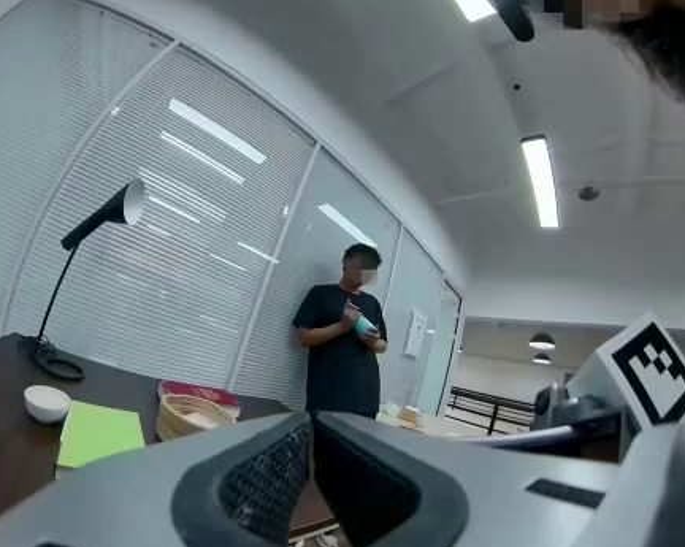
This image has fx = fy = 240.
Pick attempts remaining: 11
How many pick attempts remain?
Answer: There are 11 pick attempts remaining.
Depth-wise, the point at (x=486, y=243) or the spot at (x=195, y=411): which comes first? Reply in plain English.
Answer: That's the spot at (x=195, y=411).
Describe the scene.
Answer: A gripper points across an office-like room toward a person in a dark T-shirt who is holding a light teal object. On the left, a dark table holds a black desk lamp, a white bowl, a bright green sheet, a woven basket and a red item. Behind them are glass partitions with blinds, and a black-and-white marker is visible on the right.
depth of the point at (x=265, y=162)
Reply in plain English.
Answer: 1.27 meters, roughly.
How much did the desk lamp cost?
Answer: Can't tell from the photo.
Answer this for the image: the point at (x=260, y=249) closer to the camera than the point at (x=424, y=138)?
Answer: Yep.
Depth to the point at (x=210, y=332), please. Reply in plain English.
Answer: That's 1.00 meters.
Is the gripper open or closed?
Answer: Nearly or fully closed.
